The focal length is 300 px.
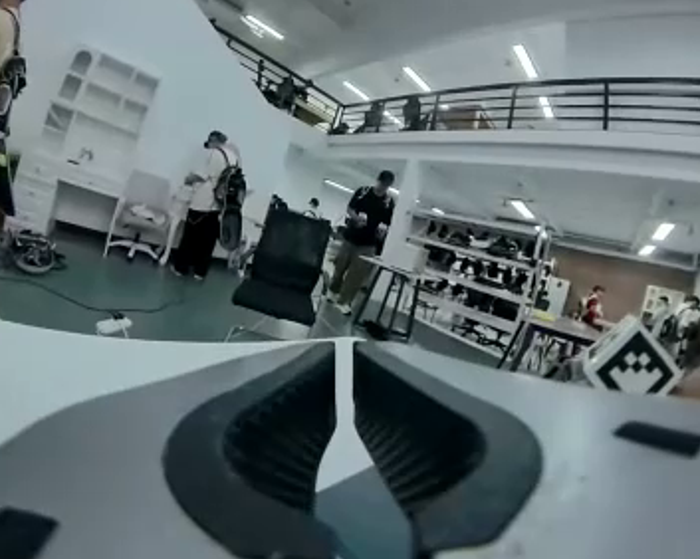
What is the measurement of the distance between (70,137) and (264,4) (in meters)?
5.93

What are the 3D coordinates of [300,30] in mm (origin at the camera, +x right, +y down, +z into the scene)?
(-1247, -6152, 5653)

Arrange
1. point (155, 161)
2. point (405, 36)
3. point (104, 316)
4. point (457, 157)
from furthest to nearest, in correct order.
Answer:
point (405, 36)
point (457, 157)
point (155, 161)
point (104, 316)

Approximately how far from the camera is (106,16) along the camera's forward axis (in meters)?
1.66

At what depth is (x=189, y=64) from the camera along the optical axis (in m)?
2.47

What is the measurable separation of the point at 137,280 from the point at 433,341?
325.4 cm

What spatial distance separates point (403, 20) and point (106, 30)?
16.766ft

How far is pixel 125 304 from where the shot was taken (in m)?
1.84

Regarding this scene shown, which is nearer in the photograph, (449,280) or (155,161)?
(155,161)

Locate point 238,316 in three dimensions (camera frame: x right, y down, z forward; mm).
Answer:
(-928, 337, 2494)

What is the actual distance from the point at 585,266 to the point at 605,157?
15.992 feet

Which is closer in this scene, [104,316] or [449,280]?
[104,316]

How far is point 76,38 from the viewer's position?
1.58 metres

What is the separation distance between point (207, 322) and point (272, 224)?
899 millimetres

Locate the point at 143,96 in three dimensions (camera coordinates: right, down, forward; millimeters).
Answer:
(-2170, -1764, 2267)

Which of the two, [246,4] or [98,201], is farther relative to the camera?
[246,4]

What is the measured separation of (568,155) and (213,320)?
152.73 inches

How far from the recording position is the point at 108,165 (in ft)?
7.74

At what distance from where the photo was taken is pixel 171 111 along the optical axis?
2576mm

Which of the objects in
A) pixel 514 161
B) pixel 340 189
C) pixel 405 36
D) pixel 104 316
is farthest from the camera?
pixel 340 189

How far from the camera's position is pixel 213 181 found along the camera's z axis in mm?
2719

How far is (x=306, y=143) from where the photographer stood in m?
5.31

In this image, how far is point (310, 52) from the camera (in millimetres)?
6296
